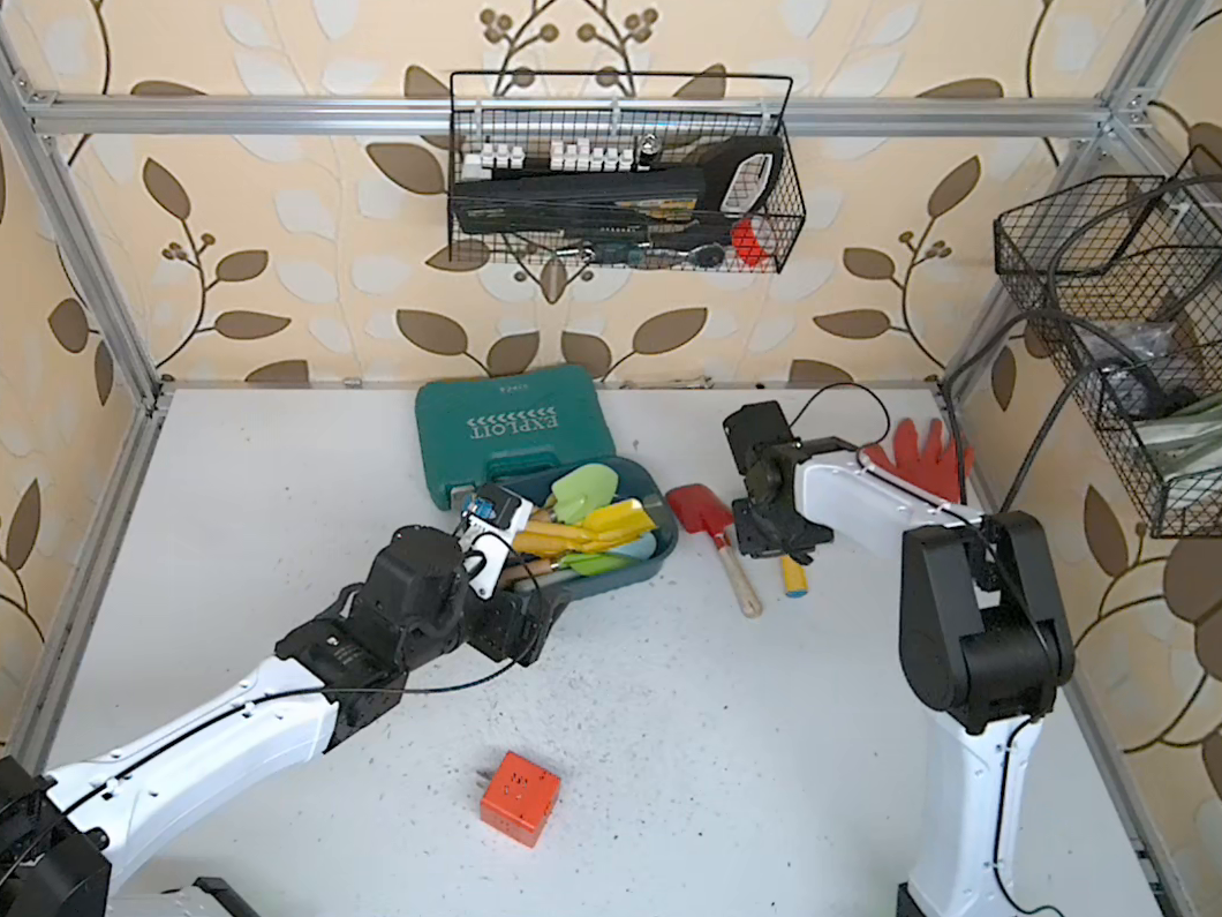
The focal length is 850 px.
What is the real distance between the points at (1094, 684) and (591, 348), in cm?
74.0
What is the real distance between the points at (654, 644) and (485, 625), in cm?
31.5
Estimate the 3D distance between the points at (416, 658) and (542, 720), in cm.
30.3
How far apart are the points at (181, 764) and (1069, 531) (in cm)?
101.7
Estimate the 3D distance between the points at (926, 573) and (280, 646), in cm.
44.6
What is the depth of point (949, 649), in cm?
56.4
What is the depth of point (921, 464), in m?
1.140
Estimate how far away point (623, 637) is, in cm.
98.2
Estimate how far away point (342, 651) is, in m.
0.611
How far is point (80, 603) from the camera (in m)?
1.068
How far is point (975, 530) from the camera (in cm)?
60.1
